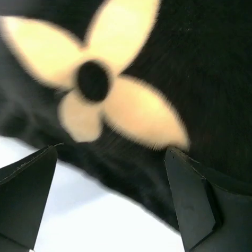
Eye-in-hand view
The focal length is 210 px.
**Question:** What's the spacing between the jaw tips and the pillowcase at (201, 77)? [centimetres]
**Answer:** Looks like 8.0 cm.

